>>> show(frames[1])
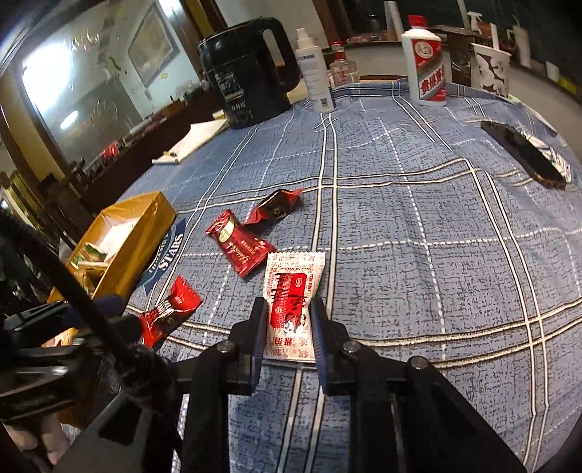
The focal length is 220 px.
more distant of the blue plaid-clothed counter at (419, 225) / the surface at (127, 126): surface at (127, 126)
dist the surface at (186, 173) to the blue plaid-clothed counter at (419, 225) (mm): 378
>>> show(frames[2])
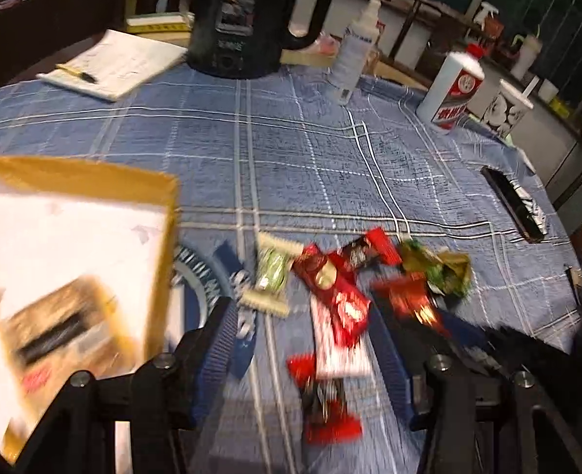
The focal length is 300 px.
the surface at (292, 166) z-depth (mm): 303
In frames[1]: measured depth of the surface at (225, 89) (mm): 364
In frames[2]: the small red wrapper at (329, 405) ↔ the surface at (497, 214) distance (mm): 373
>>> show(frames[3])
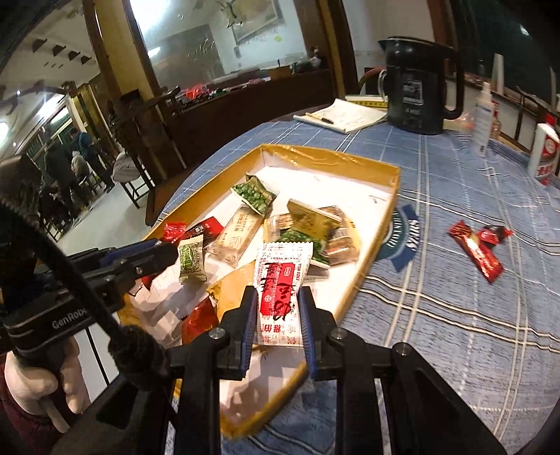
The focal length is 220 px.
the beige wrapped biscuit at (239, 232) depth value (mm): 246
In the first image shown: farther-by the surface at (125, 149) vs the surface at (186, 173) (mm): 662
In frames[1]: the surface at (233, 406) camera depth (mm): 105
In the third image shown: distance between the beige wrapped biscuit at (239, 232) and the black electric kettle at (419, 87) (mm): 468
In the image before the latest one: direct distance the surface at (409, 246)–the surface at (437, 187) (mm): 143
